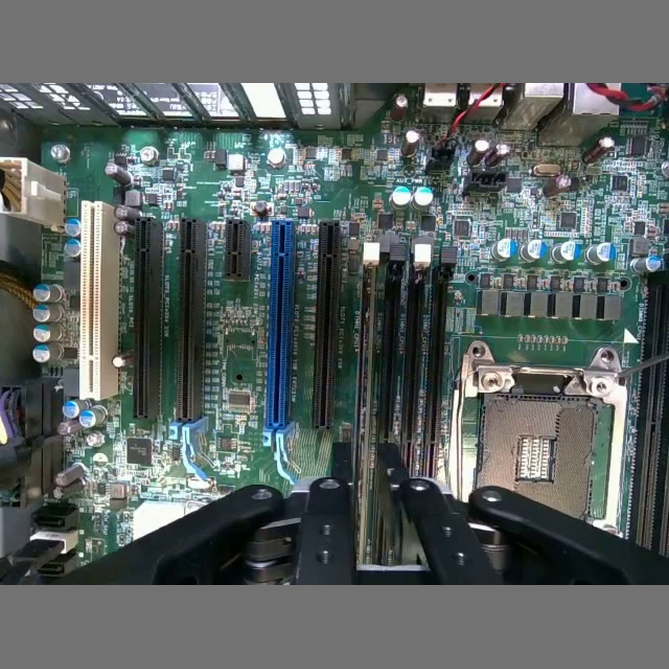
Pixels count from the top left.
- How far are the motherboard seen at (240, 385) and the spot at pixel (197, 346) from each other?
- My estimate is 2.7cm.
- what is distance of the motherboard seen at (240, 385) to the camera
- It's about 18.9cm away.
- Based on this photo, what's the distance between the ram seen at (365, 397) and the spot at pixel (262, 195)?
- I get 10.2cm.
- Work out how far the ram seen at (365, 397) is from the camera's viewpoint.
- Depth: 18.5cm.
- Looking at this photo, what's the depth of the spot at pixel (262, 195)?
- Approximately 18.5cm.
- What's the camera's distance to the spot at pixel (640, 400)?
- Approximately 18.0cm.
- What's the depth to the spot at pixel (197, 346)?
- 18.5cm from the camera.
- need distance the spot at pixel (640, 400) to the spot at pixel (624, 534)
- I'd say 6.1cm.
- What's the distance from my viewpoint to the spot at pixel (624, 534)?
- Its depth is about 18.3cm.
